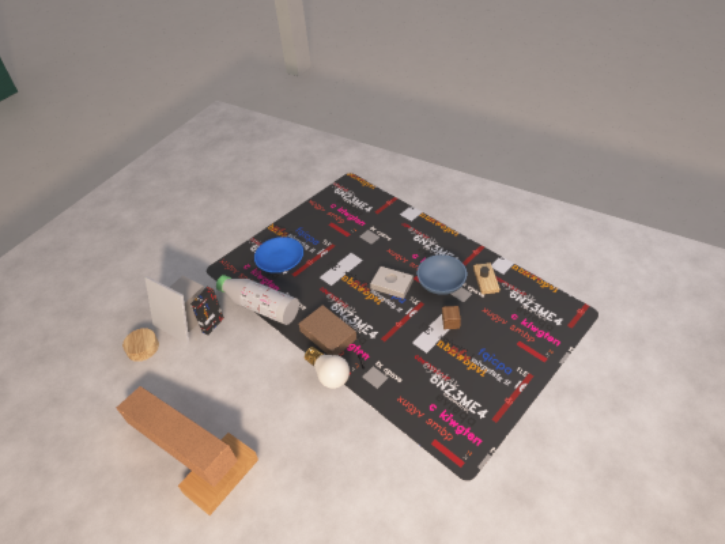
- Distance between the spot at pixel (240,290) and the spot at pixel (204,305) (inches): 2.9 in
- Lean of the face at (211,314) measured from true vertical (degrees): 0°
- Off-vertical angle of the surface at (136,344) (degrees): 89°
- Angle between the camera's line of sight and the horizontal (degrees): 48°
